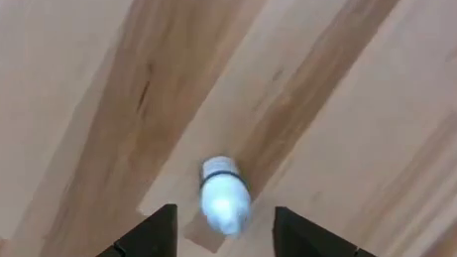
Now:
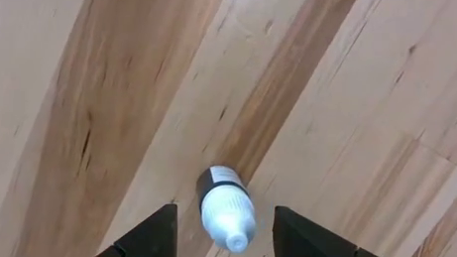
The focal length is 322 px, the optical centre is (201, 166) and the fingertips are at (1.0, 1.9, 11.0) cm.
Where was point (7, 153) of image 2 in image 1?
[69, 95]
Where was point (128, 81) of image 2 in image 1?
[188, 40]
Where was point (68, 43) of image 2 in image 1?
out of view
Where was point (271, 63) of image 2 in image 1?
[324, 34]
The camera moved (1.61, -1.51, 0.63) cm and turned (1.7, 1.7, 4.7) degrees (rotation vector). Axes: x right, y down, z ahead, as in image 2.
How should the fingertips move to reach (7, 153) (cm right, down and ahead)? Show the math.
Match in image 1: (69, 95)
Lens distortion: small
Corrected for the turn = (69, 95) rotated by (-1.7, -1.7, -4.7) degrees = (53, 116)
Disparity in x = 53 - 7 = 46 px
Pixels from centre = 53 - 201 = -148 px
Depth = (focal length * move right - pixels from centre * move ahead) / disparity = (322 * 1.61 - (-148) * 0.63) / 46 = (518.42 - (-93.24)) / 46 = 611.66 / 46 = 13.3 cm
Right of the camera = (x - centre x) * depth / focal length = (7 - 201) * 13.3 / 322 = -8.0 cm
Down from the camera = (y - centre y) * depth / focal length = (153 - 166) * 13.3 / 322 = -0.5 cm
From the fingertips = (right, down, depth) - fingertips = (-8.0, -0.5, 13.3) - (1.0, 1.9, 11.0) = (-9.0, -2.4, 2.3) cm
If I closed now, would that point be between the fingertips? no
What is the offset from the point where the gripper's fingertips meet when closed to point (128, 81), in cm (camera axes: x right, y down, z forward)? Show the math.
Match in image 1: (188, 40)
Lens distortion: small
Corrected for the turn = (188, 40) rotated by (-1.7, -1.7, -4.7) degrees = (169, 52)
Disparity in x = 169 - 128 = 41 px
Pixels from centre = 169 - 201 = -32 px
Depth = (focal length * move right - pixels from centre * move ahead) / disparity = (322 * 1.61 - (-32) * 0.63) / 41 = (518.42 - (-20.16)) / 41 = 538.58 / 41 = 13.1 cm
Right of the camera = (x - centre x) * depth / focal length = (128 - 201) * 13.1 / 322 = -3.0 cm
Down from the camera = (y - centre y) * depth / focal length = (81 - 166) * 13.1 / 322 = -3.5 cm
From the fingertips = (right, down, depth) - fingertips = (-3.0, -3.5, 13.1) - (1.0, 1.9, 11.0) = (-4.0, -5.4, 2.1) cm
If I closed now, would that point be between the fingertips? no
